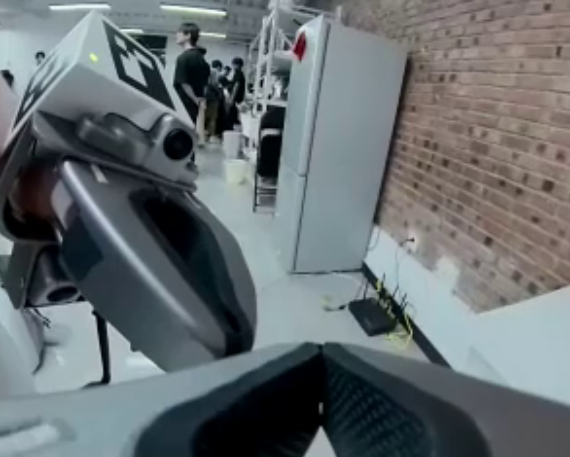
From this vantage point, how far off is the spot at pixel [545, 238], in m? About 0.796m.
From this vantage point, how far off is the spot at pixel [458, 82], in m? About 1.158m.
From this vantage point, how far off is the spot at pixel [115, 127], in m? About 0.128m.
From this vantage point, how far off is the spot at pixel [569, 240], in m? About 0.710m.
